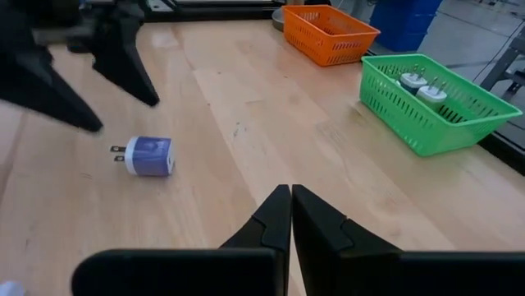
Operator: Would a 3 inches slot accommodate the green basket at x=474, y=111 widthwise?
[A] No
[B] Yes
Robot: A
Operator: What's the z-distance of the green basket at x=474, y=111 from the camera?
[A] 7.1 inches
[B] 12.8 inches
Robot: B
